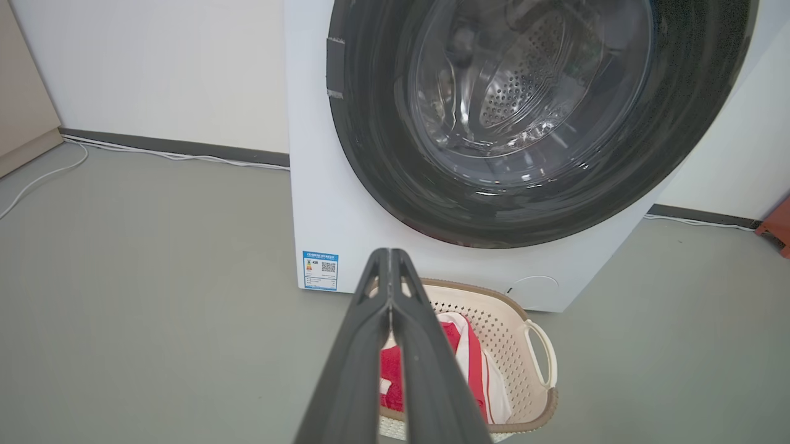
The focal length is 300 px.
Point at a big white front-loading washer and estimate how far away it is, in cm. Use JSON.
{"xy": [500, 119], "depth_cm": 44.6}
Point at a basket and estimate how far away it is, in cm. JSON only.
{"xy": [495, 315], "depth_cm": 55.3}
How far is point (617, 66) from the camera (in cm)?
38.5
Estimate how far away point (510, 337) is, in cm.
51.8
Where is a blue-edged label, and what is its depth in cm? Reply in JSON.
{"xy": [319, 261], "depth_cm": 58.3}
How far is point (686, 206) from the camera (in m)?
1.16
